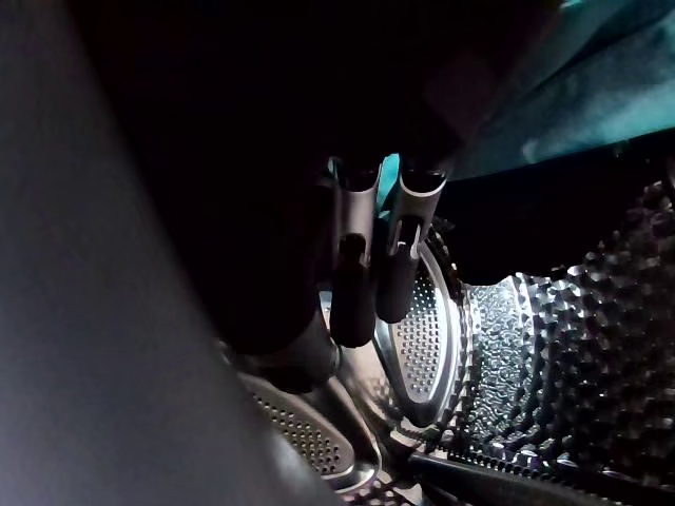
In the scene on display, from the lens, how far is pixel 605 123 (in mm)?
153

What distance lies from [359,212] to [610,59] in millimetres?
113

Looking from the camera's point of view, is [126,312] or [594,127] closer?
[126,312]

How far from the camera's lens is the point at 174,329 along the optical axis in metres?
0.065

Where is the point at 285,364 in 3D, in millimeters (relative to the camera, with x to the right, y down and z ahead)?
(-12, 26, 85)

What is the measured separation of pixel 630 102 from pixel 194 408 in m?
0.195

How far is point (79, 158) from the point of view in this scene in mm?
41

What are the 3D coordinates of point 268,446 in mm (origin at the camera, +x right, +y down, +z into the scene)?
(-17, 52, 91)

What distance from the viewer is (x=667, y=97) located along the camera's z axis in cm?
12.1

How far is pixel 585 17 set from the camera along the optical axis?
126 mm

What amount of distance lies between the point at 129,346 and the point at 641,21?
20.2cm

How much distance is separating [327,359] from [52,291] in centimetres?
7.0

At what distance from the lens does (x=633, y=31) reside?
4.27 inches

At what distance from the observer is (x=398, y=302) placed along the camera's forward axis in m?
0.114

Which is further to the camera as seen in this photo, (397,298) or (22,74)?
(397,298)

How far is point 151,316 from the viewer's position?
0.063 m

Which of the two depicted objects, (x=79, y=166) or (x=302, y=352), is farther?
(x=302, y=352)

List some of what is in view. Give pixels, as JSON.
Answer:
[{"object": "dark perforated drum", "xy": [570, 347]}]
